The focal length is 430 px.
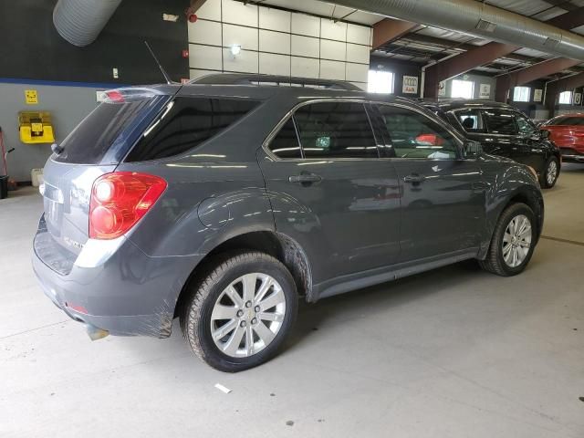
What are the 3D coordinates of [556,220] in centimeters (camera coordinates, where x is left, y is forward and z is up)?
(-379, 622, -2)

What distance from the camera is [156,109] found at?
6.82ft

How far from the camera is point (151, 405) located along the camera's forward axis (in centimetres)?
207

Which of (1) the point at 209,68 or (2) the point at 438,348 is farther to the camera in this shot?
(1) the point at 209,68

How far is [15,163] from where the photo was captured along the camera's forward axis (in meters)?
9.12

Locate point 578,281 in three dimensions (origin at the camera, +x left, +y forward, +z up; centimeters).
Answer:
(-249, 377, -54)

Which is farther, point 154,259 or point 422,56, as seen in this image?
point 422,56

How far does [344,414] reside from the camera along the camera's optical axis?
2.01 meters

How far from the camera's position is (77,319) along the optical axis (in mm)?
2102

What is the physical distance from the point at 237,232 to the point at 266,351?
2.39 ft

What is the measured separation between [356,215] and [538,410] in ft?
4.38

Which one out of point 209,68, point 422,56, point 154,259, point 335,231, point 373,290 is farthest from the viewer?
point 422,56

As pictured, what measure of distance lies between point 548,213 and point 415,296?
14.5 ft

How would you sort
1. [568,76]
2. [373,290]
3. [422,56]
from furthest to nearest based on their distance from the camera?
1. [568,76]
2. [422,56]
3. [373,290]

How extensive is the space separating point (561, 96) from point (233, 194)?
3425cm

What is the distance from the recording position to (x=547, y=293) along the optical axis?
137 inches

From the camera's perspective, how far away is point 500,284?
3.66 meters

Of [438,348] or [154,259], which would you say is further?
[438,348]

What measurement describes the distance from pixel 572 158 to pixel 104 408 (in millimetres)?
12274

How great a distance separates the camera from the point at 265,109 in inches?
93.3

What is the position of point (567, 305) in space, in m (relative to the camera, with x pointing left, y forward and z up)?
(-2.07, 3.27, -0.65)

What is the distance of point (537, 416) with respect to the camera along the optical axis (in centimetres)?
200

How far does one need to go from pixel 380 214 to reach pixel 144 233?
1.46 m
